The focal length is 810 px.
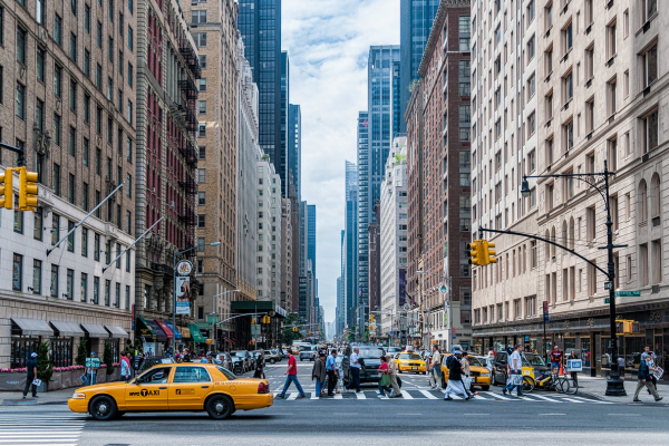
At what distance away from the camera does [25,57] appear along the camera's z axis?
4069 cm

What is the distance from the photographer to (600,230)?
4838 centimetres

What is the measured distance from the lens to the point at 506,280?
74.7 meters

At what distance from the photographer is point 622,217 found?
44.8m

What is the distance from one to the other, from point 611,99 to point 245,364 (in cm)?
3070

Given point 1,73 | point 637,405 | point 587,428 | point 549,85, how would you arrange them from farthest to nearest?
point 549,85, point 1,73, point 637,405, point 587,428

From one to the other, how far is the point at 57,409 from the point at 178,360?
20269mm

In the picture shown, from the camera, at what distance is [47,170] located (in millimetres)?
43531

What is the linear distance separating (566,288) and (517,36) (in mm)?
25731

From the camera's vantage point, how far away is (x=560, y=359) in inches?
1652

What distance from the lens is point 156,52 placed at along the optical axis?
72125 millimetres

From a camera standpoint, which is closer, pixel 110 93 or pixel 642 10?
pixel 642 10

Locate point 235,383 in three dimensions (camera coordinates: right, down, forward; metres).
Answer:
(-2.64, 4.29, 21.78)

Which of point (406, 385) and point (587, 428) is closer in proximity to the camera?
point (587, 428)

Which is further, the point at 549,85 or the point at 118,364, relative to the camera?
the point at 549,85

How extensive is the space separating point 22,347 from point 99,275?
1385 cm

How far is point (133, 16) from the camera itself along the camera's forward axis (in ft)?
212

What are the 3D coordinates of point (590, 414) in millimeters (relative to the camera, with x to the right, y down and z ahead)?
(7374, 5511, 23422)

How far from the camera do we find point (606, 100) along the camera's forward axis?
47562mm

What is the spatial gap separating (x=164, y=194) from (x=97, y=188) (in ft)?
68.9

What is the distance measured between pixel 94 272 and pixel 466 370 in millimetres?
29365

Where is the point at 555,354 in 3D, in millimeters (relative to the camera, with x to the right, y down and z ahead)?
(11378, 6735, 41781)

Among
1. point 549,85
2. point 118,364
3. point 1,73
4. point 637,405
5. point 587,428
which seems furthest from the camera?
point 549,85
